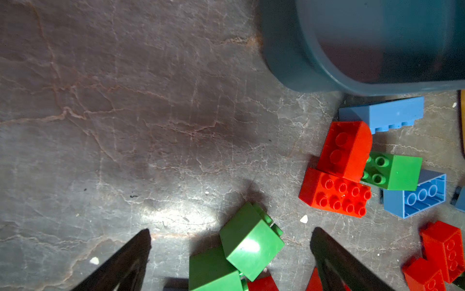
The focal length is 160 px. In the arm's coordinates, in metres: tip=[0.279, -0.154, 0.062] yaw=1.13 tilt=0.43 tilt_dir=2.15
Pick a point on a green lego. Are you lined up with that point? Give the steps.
Green lego: pixel (252, 243)
Where the gripper would land: (214, 198)
Gap right in the image ≈ 0.025 m
Gap up in the image ≈ -0.024 m
Image right, in the arm's axes = (cos(yaw), sin(yaw)) = (cos(1.13), sin(1.13)) = (0.427, 0.904)
Image up, in the arm's axes = (-sin(yaw), cos(yaw)) = (-0.904, 0.427)
Move = gap right × image right + gap up × image up = 0.025 × (0.427, 0.904) + (-0.024) × (-0.904, 0.427) = (0.032, 0.012) m
Goal = tip + move = (0.279, -0.154) + (0.032, 0.012) = (0.311, -0.142) m
Distance to move = √(0.032² + 0.012²) = 0.034 m
Lined up (within 0.02 m)? 0.034 ≥ 0.02, so no
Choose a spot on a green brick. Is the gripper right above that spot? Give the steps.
Green brick: pixel (391, 172)
Where the gripper would land: (214, 198)
Gap right in the image ≈ 0.162 m
Gap up in the image ≈ 0.020 m
Image right, in the arm's axes = (cos(yaw), sin(yaw)) = (cos(1.13), sin(1.13)) = (0.427, 0.904)
Image up, in the arm's axes = (-sin(yaw), cos(yaw)) = (-0.904, 0.427)
Move = gap right × image right + gap up × image up = 0.162 × (0.427, 0.904) + 0.020 × (-0.904, 0.427) = (0.051, 0.155) m
Goal = tip + move = (0.279, -0.154) + (0.051, 0.155) = (0.330, 0.001) m
Distance to move = √(0.051² + 0.155²) = 0.163 m
Lined up (within 0.02 m)? 0.163 ≥ 0.02, so no
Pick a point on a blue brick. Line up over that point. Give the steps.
Blue brick: pixel (391, 114)
Where the gripper would land: (214, 198)
Gap right in the image ≈ 0.153 m
Gap up in the image ≈ 0.070 m
Image right, in the arm's axes = (cos(yaw), sin(yaw)) = (cos(1.13), sin(1.13)) = (0.427, 0.904)
Image up, in the arm's axes = (-sin(yaw), cos(yaw)) = (-0.904, 0.427)
Move = gap right × image right + gap up × image up = 0.153 × (0.427, 0.904) + 0.070 × (-0.904, 0.427) = (0.002, 0.168) m
Goal = tip + move = (0.279, -0.154) + (0.002, 0.168) = (0.281, 0.014) m
Distance to move = √(0.002² + 0.168²) = 0.168 m
Lined up to begin with (within 0.02 m)? 0.168 ≥ 0.02, so no
